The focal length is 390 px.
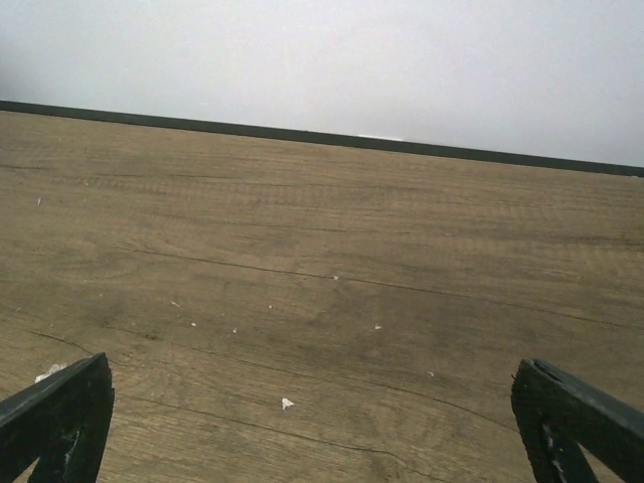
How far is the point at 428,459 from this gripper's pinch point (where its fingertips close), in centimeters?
19.2

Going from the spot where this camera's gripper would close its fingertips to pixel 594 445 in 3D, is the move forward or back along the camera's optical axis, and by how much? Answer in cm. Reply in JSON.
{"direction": "back", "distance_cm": 2.9}

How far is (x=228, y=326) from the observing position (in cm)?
30.2

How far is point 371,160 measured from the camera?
41.4 cm

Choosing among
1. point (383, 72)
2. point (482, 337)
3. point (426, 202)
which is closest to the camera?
point (482, 337)

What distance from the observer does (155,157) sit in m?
0.42

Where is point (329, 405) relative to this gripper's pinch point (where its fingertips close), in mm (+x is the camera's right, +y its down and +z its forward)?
(5, 76, 170)

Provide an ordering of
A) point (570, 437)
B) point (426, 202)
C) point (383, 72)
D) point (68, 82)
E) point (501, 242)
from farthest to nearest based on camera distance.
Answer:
1. point (68, 82)
2. point (383, 72)
3. point (426, 202)
4. point (501, 242)
5. point (570, 437)

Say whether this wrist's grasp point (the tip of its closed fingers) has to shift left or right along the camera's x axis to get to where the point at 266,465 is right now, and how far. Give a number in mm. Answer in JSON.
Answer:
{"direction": "left", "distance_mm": 35}

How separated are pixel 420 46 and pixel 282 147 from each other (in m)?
0.17

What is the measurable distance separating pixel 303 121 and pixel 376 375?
31.0cm

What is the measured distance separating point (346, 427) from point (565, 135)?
0.38 m

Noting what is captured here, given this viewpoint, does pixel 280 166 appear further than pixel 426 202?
Yes

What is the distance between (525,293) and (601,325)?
5.6 cm

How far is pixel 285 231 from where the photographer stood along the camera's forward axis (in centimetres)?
35.8

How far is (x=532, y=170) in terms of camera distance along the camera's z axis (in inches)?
15.78

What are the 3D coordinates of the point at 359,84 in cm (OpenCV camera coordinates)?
(4.2, -16.7, 41.5)

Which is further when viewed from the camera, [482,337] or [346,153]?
[346,153]

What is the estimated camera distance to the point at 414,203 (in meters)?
0.38

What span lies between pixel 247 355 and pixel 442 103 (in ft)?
1.05

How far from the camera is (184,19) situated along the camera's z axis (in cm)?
39.3

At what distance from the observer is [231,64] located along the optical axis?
42.4cm

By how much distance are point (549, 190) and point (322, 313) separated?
258 millimetres

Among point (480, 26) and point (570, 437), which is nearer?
point (570, 437)

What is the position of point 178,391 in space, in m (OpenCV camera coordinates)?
(-0.099, 0.105, 0.272)

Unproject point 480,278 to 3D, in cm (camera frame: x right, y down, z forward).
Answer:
(13.2, 3.0, 32.3)

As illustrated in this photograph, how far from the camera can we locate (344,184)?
393 millimetres
